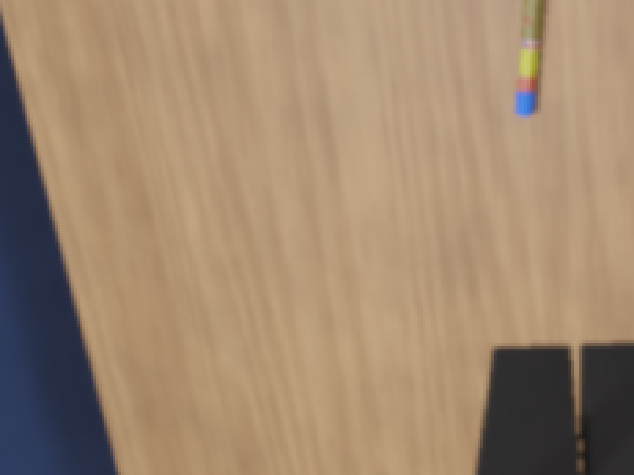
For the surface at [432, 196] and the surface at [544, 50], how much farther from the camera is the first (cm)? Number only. 6
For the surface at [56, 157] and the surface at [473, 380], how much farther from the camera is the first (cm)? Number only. 9
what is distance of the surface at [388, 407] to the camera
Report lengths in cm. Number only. 48
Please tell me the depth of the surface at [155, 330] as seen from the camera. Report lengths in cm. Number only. 54
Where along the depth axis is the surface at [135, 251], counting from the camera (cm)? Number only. 52
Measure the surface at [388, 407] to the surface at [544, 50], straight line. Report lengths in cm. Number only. 22
